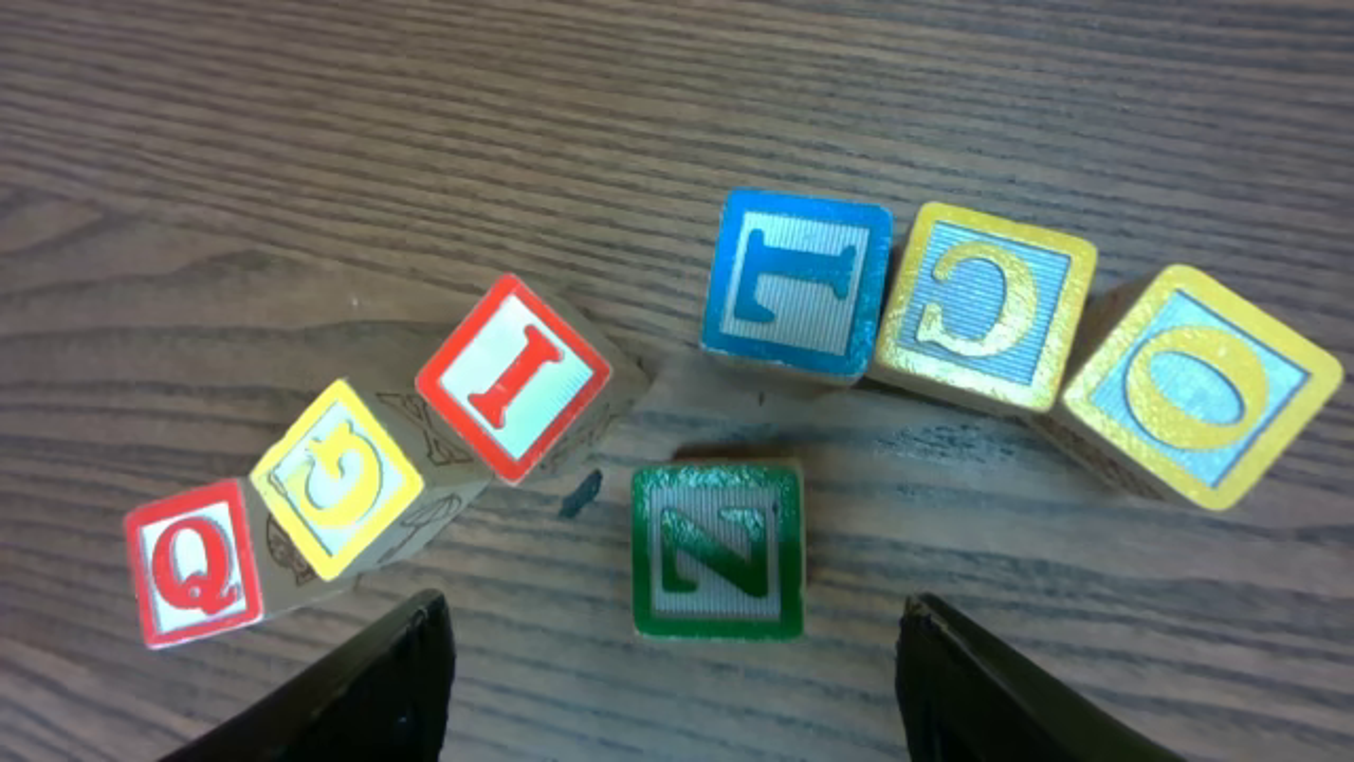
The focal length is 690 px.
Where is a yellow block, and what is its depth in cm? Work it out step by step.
Location: (995, 274)
Opposite edges: (894, 284), (1073, 337)
Apparent size = sqrt((1073 - 894)^2 + (337 - 284)^2) = 187 px
Actual size ≈ 2.9 cm
Distance = focal length * actual size / apparent size = 690 * 2.9 / 187 = 10.7 cm
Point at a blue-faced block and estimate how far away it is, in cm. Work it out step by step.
Location: (800, 255)
Opposite edges: (782, 369), (812, 198)
Apparent size = sqrt((812 - 782)^2 + (369 - 198)^2) = 174 px
Actual size ≈ 3.0 cm
Distance = focal length * actual size / apparent size = 690 * 3.0 / 174 = 11.9 cm
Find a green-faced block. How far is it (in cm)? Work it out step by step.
Location: (716, 542)
Opposite edges: (718, 464), (718, 638)
Apparent size = 638 - 464 = 174 px
Actual size ≈ 2.9 cm
Distance = focal length * actual size / apparent size = 690 * 2.9 / 174 = 11.5 cm
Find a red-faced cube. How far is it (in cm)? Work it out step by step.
Location: (529, 379)
Opposite edges: (463, 322), (593, 444)
Apparent size = sqrt((593 - 463)^2 + (444 - 322)^2) = 178 px
Actual size ≈ 3.5 cm
Distance = focal length * actual size / apparent size = 690 * 3.5 / 178 = 13.6 cm
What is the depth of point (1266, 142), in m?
0.132
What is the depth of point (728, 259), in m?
0.121
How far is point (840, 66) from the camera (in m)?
0.150
